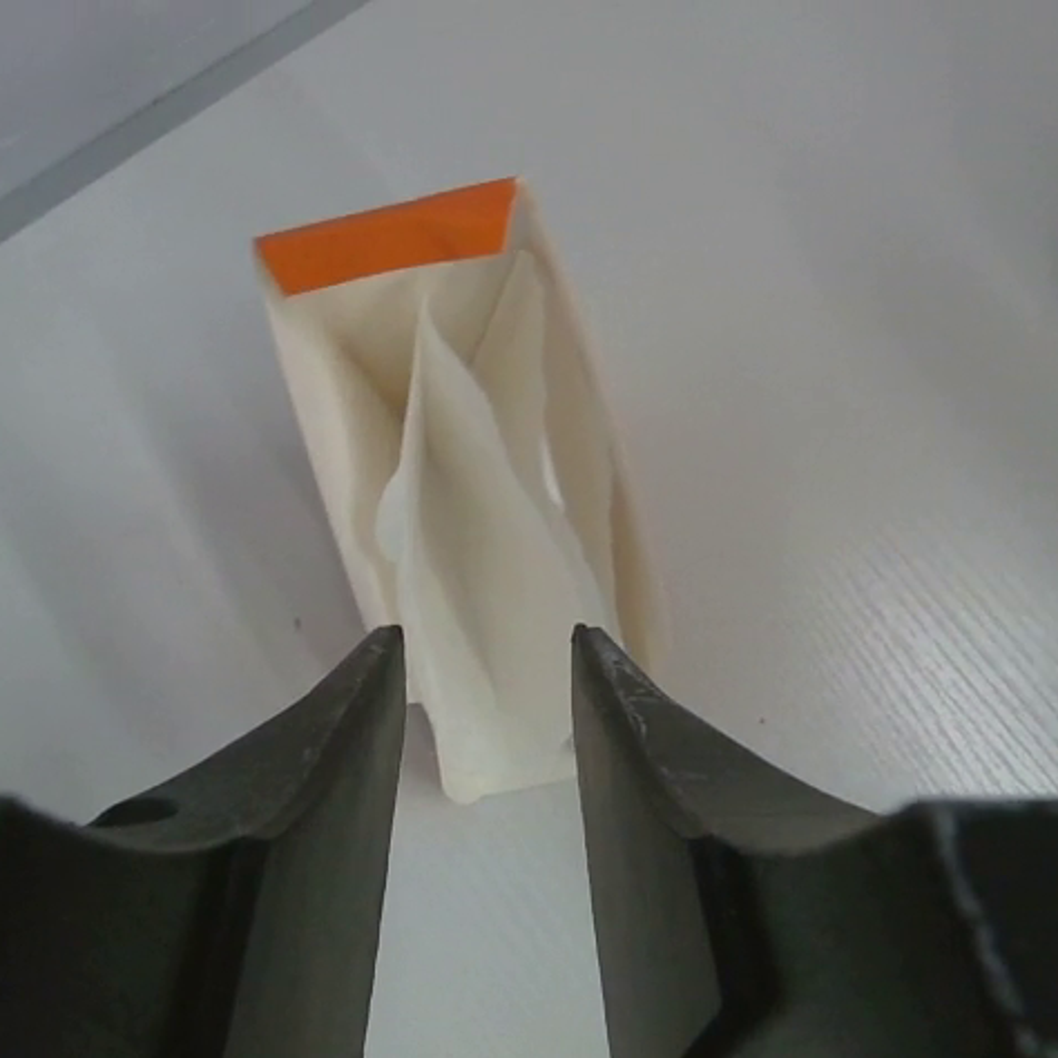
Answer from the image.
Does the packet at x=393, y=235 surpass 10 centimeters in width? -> nope
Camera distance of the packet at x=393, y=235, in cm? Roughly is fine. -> 16
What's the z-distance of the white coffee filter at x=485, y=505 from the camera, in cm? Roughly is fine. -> 18
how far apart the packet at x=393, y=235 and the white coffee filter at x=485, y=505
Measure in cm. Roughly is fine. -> 6
